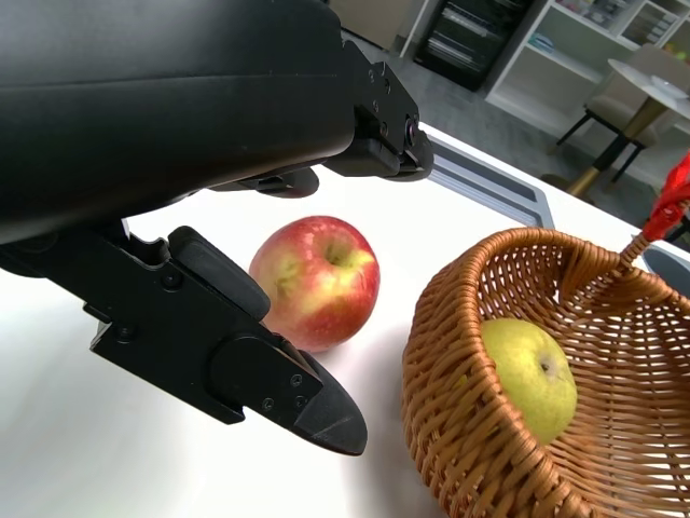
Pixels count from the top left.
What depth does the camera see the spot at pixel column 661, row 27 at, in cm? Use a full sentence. Looking through the camera, the spot at pixel column 661, row 27 is about 299.8 cm away.
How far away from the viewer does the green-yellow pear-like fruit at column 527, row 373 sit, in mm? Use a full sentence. The camera is separated from the green-yellow pear-like fruit at column 527, row 373 by 188 mm.
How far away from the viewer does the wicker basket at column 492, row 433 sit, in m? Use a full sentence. The camera is separated from the wicker basket at column 492, row 433 by 0.139 m.
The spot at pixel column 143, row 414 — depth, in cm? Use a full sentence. The spot at pixel column 143, row 414 lies at roughly 17.6 cm from the camera.
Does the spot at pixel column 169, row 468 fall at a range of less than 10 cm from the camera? no
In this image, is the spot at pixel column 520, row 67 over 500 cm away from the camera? no
